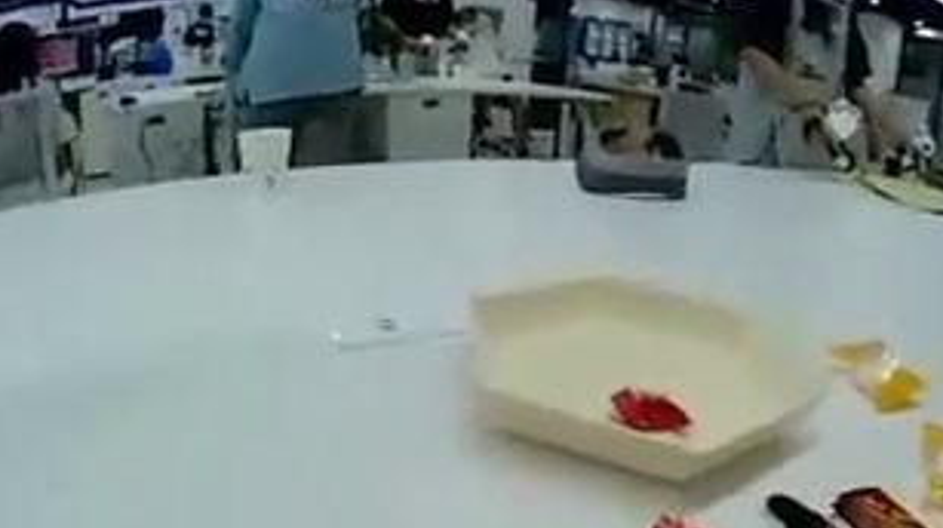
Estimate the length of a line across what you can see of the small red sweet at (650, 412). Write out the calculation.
Real size ≈ 4.7 cm
Endpoints: (611, 405), (693, 421)
Size in the image = √((693 - 611)² + (421 - 405)²) = 84 px
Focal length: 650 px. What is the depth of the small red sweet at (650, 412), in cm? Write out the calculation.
Depth = focal length · real size / size in the image = 650 · 4.7 / 84 = 36.4 cm
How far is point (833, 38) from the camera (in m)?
1.389
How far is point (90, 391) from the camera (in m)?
0.340
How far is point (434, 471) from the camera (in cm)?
31.0
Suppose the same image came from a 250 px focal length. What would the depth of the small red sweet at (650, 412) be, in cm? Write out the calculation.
Depth = focal length · real size / size in the image = 250 · 4.7 / 84 = 14.0 cm
